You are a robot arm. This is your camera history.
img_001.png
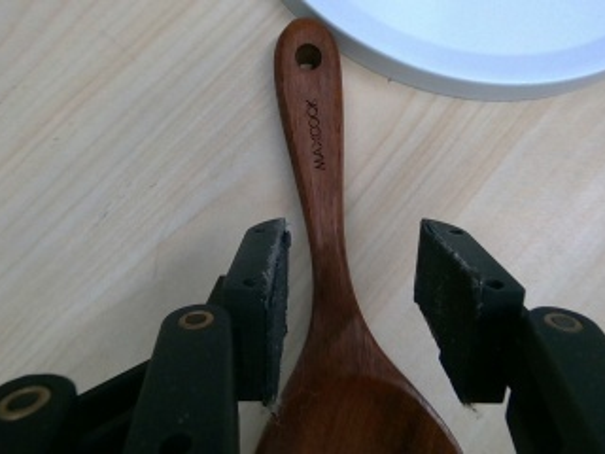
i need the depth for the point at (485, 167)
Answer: roughly 15 cm
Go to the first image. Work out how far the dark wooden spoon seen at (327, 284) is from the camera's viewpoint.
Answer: roughly 14 cm
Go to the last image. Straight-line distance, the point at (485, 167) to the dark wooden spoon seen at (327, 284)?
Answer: roughly 7 cm
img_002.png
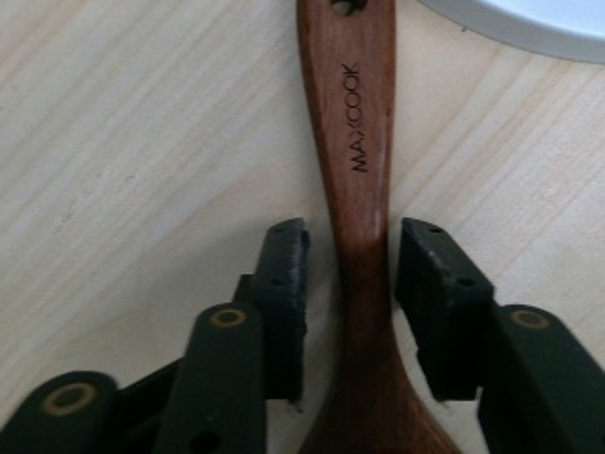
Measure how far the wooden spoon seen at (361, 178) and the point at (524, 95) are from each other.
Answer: roughly 6 cm
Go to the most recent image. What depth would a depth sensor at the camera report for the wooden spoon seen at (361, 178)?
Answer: roughly 9 cm
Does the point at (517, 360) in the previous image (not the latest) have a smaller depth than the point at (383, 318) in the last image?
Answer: yes
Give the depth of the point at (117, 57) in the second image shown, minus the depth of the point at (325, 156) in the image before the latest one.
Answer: -3 cm
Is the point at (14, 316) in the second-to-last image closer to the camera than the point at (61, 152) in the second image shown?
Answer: no
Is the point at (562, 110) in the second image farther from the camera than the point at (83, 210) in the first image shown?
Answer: no
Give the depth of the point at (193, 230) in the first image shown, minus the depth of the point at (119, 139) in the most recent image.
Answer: 4 cm
